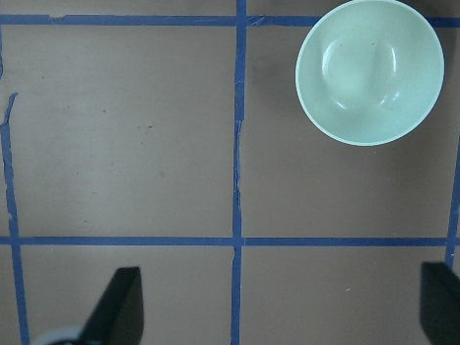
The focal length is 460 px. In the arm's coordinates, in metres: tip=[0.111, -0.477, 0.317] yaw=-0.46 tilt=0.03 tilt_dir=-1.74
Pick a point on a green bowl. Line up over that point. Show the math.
Green bowl: at (370, 60)
Spot straight below the gripper: (253, 121)
Offset right in the image ≈ 0.120 m
Offset up in the image ≈ 0.060 m
Image right, in the arm's axes = (cos(yaw), sin(yaw)) = (cos(-0.46), sin(-0.46)) = (0.896, -0.444)
Image up, in the arm's axes = (-sin(yaw), cos(yaw)) = (0.444, 0.896)
Move = offset right · image right + offset up · image up = 0.120 · (0.896, -0.444) + 0.060 · (0.444, 0.896) = (0.134, 0.000) m
Target = tip + move = (0.111, -0.477) + (0.134, 0.000) = (0.245, -0.477) m
Distance to move = √(0.134² + 0.000²) = 0.134 m
Already lined up (within 0.02 m)? 0.134 ≥ 0.02, so no
